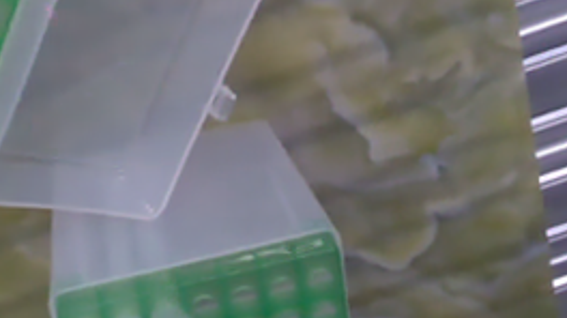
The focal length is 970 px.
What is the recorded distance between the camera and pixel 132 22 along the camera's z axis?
1.557 feet

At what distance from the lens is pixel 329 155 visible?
1.771 feet

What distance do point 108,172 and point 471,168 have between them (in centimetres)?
22.5

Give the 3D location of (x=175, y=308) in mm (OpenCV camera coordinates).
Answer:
(-45, 62, 400)

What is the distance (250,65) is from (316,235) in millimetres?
128

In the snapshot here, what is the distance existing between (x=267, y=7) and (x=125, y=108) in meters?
0.089

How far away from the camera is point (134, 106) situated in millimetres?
493

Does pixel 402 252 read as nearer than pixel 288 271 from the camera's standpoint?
No

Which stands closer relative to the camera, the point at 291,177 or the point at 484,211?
the point at 291,177

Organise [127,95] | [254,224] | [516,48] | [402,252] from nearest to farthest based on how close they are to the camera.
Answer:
[254,224]
[127,95]
[516,48]
[402,252]

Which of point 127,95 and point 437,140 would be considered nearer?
point 127,95

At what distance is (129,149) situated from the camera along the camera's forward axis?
0.467 meters

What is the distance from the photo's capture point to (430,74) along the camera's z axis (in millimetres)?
531

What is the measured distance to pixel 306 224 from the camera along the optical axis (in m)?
0.416

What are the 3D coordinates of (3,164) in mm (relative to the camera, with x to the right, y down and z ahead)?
(-118, 2, 402)

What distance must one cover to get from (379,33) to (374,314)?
18.2 centimetres

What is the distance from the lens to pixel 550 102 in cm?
56.1

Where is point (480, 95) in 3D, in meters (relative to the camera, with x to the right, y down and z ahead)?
(0.108, -0.035, 0.545)

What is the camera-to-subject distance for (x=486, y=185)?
574mm

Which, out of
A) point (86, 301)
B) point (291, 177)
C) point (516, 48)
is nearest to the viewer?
point (86, 301)

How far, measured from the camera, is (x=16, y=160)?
41.0 centimetres

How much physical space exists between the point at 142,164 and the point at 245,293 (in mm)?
86

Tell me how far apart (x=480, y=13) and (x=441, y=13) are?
2.2 centimetres
